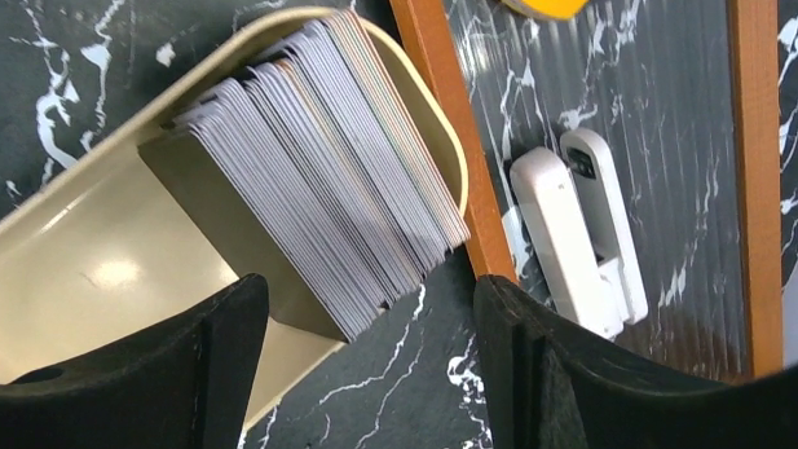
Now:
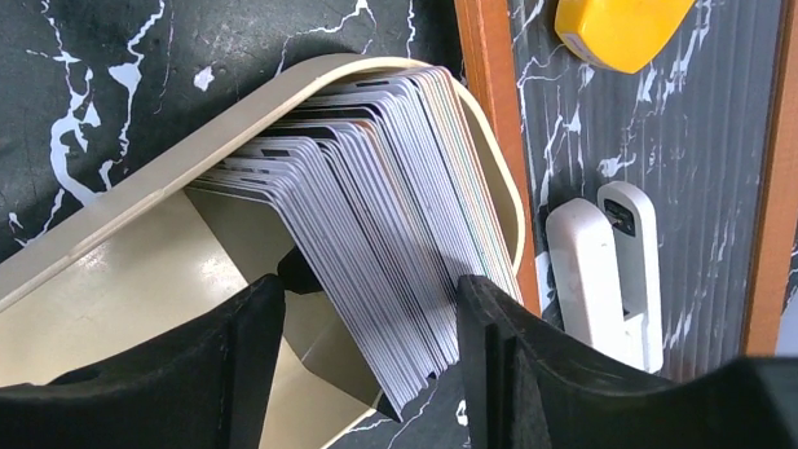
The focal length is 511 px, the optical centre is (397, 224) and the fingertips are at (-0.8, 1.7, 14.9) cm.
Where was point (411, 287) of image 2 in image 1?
[349, 215]
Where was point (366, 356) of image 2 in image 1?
[313, 281]
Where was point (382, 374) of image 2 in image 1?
[332, 300]
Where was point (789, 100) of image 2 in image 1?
[747, 38]
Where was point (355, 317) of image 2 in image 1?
[296, 242]
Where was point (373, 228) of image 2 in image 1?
[302, 158]
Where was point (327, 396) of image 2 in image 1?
[300, 341]
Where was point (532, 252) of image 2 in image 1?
[489, 200]
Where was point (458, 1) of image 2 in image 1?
out of view
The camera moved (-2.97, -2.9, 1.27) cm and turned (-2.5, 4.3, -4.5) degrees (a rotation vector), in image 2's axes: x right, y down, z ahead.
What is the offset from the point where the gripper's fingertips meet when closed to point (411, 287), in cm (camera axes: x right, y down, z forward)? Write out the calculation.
Same point in image 1: (349, 215)
Lens distortion: small
With the camera's turn undone = (349, 215) rotated by (2.5, -4.3, 4.5) degrees = (312, 187)
Shift in y = 187 - 287 = -100 px
Pixels from centre = 187 - 224 = -37 px
Depth = (focal length * move down - pixels from centre * move ahead) / shift = (511 * (-2.9) - (-37) * 1.27) / (-100) = (-1481.9 - (-46.99)) / (-100) = -1434.91 / (-100) = 14.3 cm
Right of the camera = (x - centre x) * depth / focal length = (411 - 397) * 14.3 / 511 = 0.4 cm
Down from the camera = (y - centre y) * depth / focal length = (287 - 224) * 14.3 / 511 = 1.8 cm
From the fingertips = (right, down, depth) - fingertips = (0.4, 1.8, 14.3) - (-0.8, 1.7, 14.9) = (1.2, 0.1, -0.6) cm
Would the fingertips close on that exact spot? yes
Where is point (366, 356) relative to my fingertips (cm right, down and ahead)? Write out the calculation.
Same point in image 1: (313, 281)
Lens distortion: small
With the camera's turn undone = (313, 281) rotated by (2.5, -4.3, 4.5) degrees = (270, 251)
Shift in y = 251 - 356 = -105 px
Pixels from centre = 251 - 224 = 27 px
Depth = (focal length * move down - pixels from centre * move ahead) / shift = (511 * (-2.9) - 27 * 1.27) / (-105) = (-1481.9 - 34.29) / (-105) = -1516.19 / (-105) = 14.4 cm
Right of the camera = (x - centre x) * depth / focal length = (366 - 397) * 14.4 / 511 = -0.9 cm
Down from the camera = (y - centre y) * depth / focal length = (356 - 224) * 14.4 / 511 = 3.7 cm
From the fingertips = (right, down, depth) - fingertips = (-0.9, 3.7, 14.4) - (-0.8, 1.7, 14.9) = (-0.1, 2.0, -0.5) cm
Would the fingertips close on that exact spot? yes
